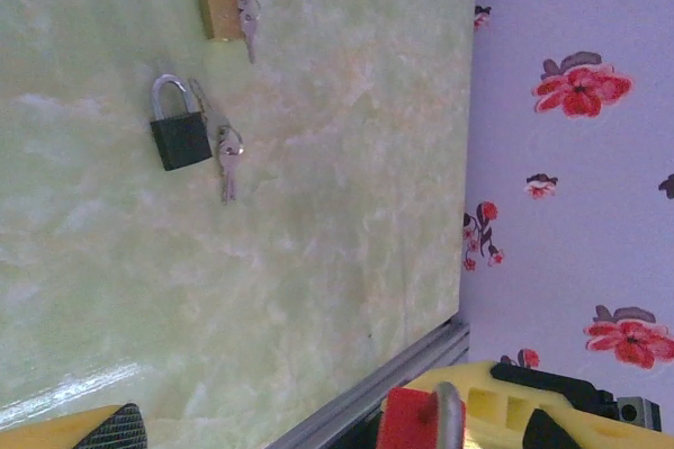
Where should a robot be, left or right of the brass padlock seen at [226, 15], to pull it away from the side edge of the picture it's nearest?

Right.

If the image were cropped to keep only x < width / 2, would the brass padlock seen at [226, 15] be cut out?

No.

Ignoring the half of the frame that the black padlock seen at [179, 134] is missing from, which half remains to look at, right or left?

Left.

